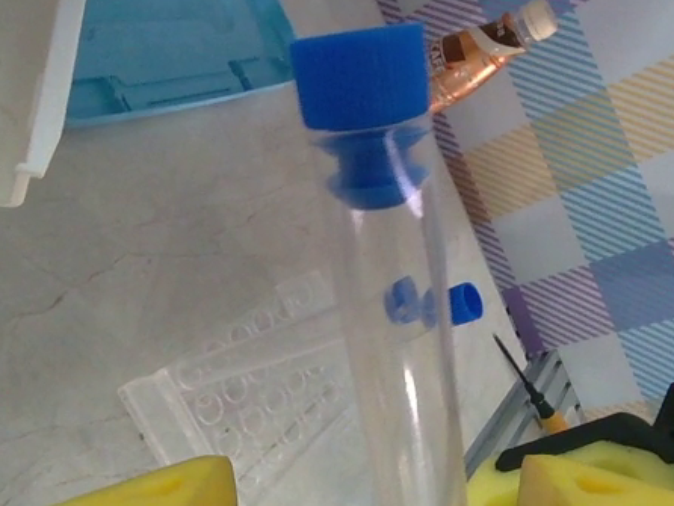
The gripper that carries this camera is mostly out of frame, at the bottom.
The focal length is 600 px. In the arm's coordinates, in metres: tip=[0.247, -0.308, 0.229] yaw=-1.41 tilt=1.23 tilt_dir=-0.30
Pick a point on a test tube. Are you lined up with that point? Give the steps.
Test tube: at (384, 262)
Spot straight below the gripper: (377, 487)
Offset right in the picture ≈ -0.030 m
Offset up in the picture ≈ 0.018 m
Picture right, in the arm's axes = (cos(yaw), sin(yaw)) = (cos(-1.41), sin(-1.41)) = (0.160, -0.987)
Picture up, in the arm's axes = (-sin(yaw), cos(yaw)) = (0.987, 0.160)
Move = offset right × picture right + offset up × picture up = -0.030 × (0.160, -0.987) + 0.018 × (0.987, 0.160) = (0.013, 0.032) m
Goal = tip + move = (0.247, -0.308) + (0.013, 0.032) = (0.260, -0.276) m
Length of the move = √(0.013² + 0.032²) = 0.035 m
Lined up (within 0.02 m)? 0.035 ≥ 0.02, so no
